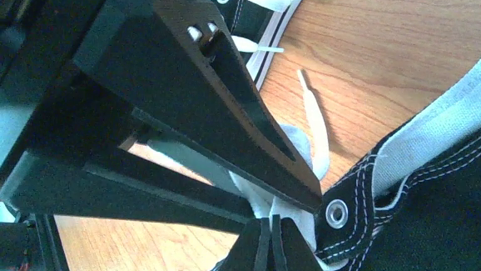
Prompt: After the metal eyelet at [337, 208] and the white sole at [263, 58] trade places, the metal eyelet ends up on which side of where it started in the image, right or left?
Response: Left.

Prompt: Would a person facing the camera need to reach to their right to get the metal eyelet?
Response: No.

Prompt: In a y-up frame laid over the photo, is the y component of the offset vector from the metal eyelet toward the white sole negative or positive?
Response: Positive.

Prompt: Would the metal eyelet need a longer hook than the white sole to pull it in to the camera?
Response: No.

